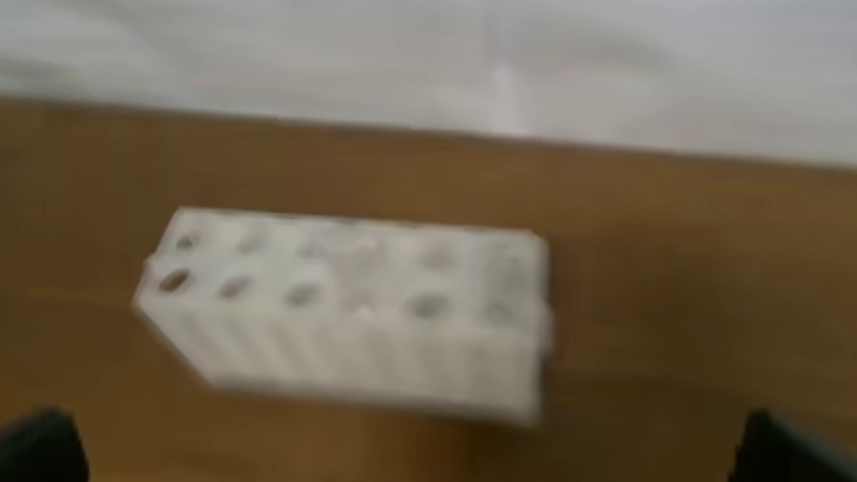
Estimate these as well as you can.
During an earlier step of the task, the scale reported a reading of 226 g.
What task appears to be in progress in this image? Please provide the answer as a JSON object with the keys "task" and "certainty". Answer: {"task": "possibly approaching or inspecting a white block with holes using the gripper", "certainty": "low"}
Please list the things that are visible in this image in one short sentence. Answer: A white block with holes, a brown surface, a white sheet-like area and two dark gripper tips are visible.
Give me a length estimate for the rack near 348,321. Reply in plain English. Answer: It's about 18.6 centimeters long.
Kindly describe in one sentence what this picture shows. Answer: The picture is a blurry view of a white rectangular block with rows of round holes on a brown surface, with a white area along the top and dark gripper tips at the lower corners.
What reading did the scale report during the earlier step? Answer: The scale reported a reading of 226 g.
